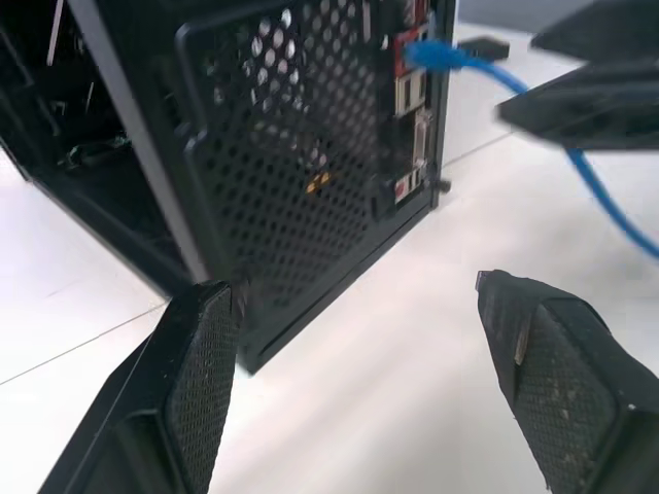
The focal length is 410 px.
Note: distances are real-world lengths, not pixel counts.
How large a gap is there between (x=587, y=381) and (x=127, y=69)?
0.436 ft

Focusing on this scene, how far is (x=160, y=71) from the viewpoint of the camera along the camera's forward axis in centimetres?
12.3

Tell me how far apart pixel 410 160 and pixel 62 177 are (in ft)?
1.074

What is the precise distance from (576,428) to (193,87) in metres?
0.135

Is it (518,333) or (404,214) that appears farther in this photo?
(404,214)

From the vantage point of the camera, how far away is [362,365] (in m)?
0.216

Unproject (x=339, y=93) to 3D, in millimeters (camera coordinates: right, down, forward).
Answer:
(4, -71, 183)

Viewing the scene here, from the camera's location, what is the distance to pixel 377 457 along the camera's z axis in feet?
0.581

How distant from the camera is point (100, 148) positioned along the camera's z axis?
0.397 meters

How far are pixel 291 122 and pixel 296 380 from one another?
0.129 meters

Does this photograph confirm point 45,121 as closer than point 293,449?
No

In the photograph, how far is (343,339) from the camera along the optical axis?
0.231 metres

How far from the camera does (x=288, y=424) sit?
196 millimetres

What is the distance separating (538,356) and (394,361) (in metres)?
0.148

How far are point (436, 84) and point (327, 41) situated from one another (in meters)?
0.102

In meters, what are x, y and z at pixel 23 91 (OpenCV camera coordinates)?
(-0.264, -0.137, 0.348)

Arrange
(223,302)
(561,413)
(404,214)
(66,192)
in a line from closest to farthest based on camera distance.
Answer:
(561,413)
(223,302)
(404,214)
(66,192)

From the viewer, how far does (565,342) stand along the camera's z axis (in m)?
0.066

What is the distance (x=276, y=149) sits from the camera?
0.552 feet

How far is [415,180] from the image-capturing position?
0.894 ft

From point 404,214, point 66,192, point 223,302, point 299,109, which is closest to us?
point 223,302

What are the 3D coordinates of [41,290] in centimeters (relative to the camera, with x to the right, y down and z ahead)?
(-20.3, 2.9, 28.4)

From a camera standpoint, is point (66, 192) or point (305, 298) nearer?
point (305, 298)
